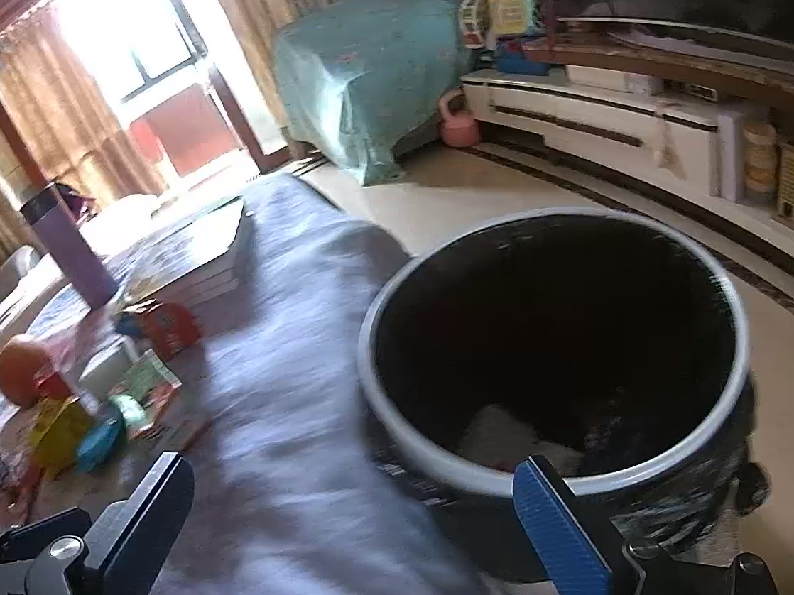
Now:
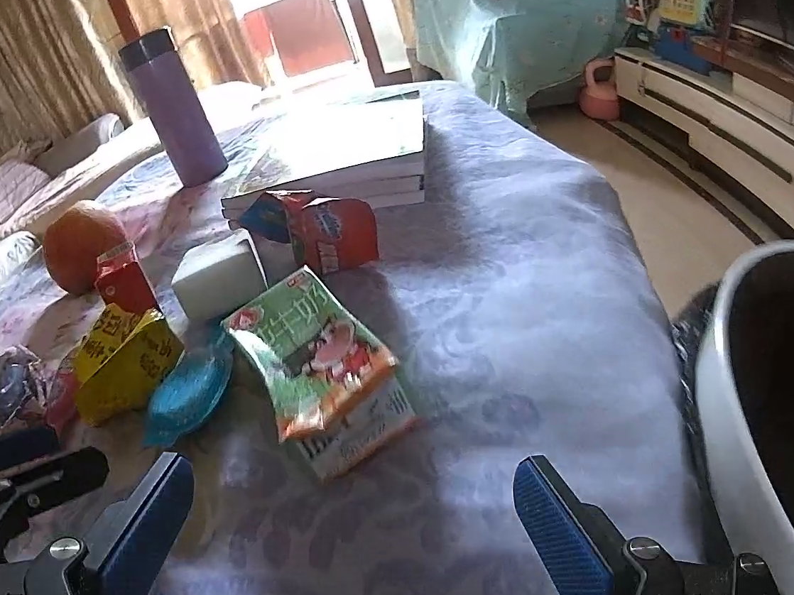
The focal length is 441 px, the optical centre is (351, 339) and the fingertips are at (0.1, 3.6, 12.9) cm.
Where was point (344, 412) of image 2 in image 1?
[158, 420]
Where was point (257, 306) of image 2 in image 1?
[125, 379]
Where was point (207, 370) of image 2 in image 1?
[106, 425]
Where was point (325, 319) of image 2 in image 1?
[155, 376]
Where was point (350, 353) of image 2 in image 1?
[162, 389]
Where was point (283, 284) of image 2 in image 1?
[137, 362]
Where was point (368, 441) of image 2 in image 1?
[181, 436]
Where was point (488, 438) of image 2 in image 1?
[241, 420]
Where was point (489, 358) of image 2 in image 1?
[246, 376]
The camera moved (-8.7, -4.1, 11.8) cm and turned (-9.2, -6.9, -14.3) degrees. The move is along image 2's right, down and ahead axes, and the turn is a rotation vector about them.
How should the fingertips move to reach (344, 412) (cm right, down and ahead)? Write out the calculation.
Match in image 1: (158, 420)
Lens distortion: too large to triangulate
Depth ≈ 14.2 cm
Right of the camera = (x − centre x) × depth ÷ focal length = (344 − 351) × 14.2 ÷ 441 = -0.2 cm
Down from the camera = (y − centre y) × depth ÷ focal length = (412 − 339) × 14.2 ÷ 441 = 2.4 cm
From the fingertips = (right, down, depth) − fingertips = (-0.2, 2.4, 14.2) − (0.1, 3.6, 12.9) = (-0.3, -1.2, 1.3) cm
Between the fingers? no
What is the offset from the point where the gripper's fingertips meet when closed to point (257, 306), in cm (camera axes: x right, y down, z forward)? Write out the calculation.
Match in image 1: (125, 379)
Lens distortion: too large to triangulate
Depth ≈ 19.1 cm
Right of the camera = (x − centre x) × depth ÷ focal length = (257 − 351) × 19.1 ÷ 441 = -4.1 cm
Down from the camera = (y − centre y) × depth ÷ focal length = (306 − 339) × 19.1 ÷ 441 = -1.4 cm
From the fingertips = (right, down, depth) − fingertips = (-4.1, -1.4, 19.1) − (0.1, 3.6, 12.9) = (-4.2, -5.0, 6.2) cm
Between the fingers? no
